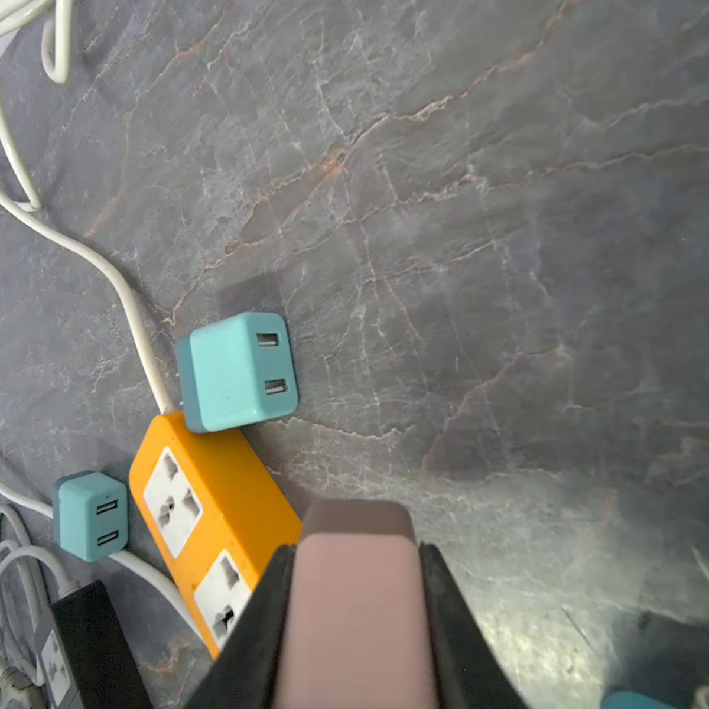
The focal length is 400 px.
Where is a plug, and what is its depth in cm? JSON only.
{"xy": [234, 355], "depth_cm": 15.6}
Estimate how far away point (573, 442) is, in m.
0.11
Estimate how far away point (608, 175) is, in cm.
10.7
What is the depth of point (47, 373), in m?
0.33
